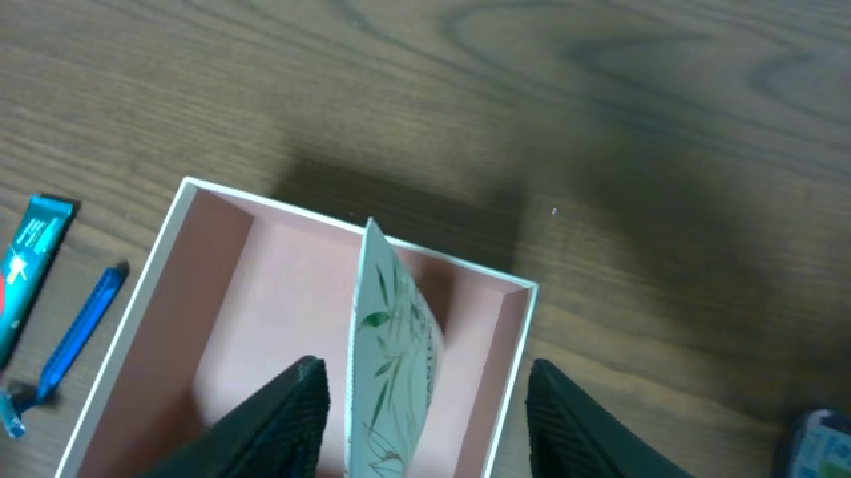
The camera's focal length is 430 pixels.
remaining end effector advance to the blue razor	14.7 cm.
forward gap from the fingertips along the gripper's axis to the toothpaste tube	21.3 cm.
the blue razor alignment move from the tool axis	Left 27.2 cm and down 14.9 cm.
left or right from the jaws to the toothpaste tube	Left.
